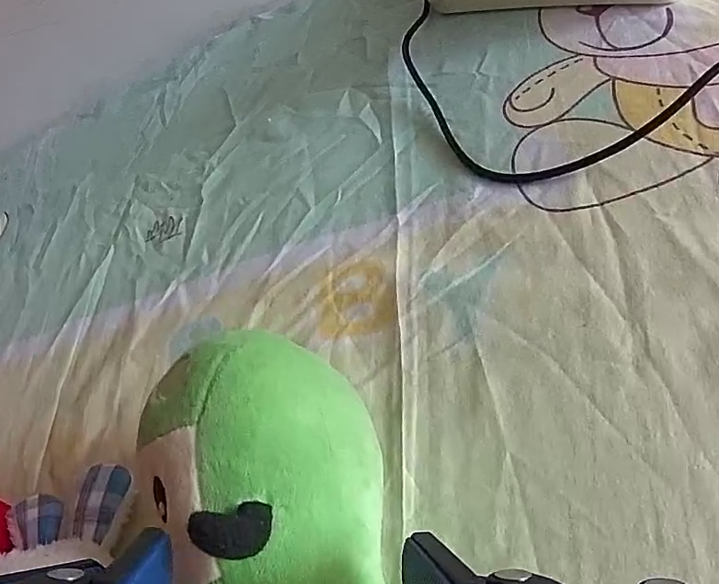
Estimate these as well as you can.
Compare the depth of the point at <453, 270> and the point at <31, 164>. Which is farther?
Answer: the point at <31, 164>
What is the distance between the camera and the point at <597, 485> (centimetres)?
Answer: approx. 19.5 centimetres
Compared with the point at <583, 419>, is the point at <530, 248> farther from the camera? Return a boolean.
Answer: true
